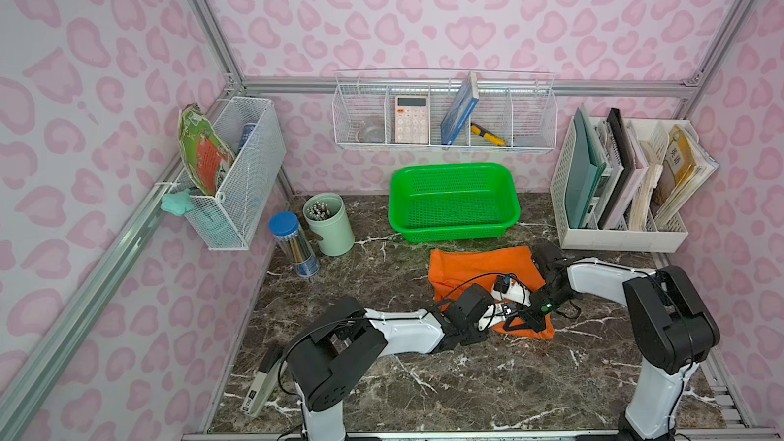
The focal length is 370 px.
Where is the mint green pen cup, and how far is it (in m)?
(326, 211), 0.954 m
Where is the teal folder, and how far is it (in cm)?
(586, 173), 88.2 cm
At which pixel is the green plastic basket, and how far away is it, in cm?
(435, 202), 120.8 cm
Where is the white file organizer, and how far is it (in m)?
(597, 182), 0.883 m
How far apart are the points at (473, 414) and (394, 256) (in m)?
0.466
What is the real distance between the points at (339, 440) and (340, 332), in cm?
23.9
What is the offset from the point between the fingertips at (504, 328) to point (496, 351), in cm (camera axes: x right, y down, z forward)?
-2.1, 5.1, -1.4
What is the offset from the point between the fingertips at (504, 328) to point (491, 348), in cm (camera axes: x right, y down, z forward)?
-3.4, 4.6, -0.9
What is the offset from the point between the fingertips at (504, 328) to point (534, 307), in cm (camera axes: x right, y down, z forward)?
5.5, -6.9, -7.3
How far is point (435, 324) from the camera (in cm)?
64.7
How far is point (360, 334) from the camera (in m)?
0.526
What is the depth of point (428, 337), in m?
0.630
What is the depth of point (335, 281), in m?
1.027
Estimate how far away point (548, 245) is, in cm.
85.0
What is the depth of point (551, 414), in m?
0.804
